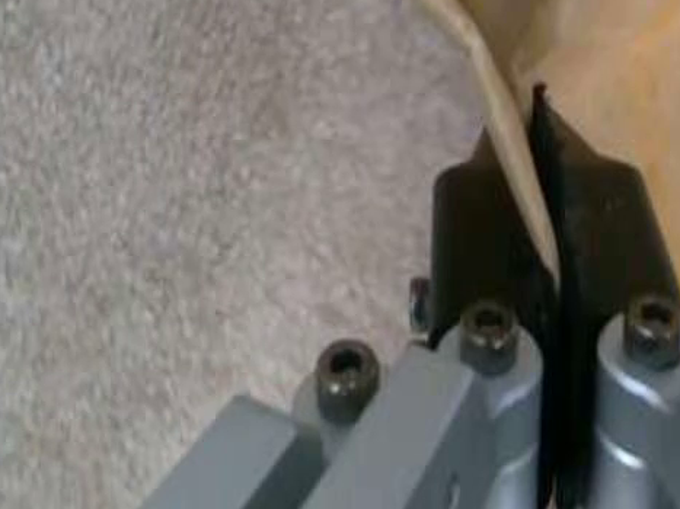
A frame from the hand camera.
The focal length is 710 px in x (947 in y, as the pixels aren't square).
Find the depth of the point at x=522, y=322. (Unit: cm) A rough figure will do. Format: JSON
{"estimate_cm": 10}

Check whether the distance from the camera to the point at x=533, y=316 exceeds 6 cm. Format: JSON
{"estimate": true}

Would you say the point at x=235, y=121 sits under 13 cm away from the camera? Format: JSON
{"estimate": false}

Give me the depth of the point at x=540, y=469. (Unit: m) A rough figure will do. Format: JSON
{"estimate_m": 0.10}

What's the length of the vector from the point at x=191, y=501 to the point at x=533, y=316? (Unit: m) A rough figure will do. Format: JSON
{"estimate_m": 0.05}

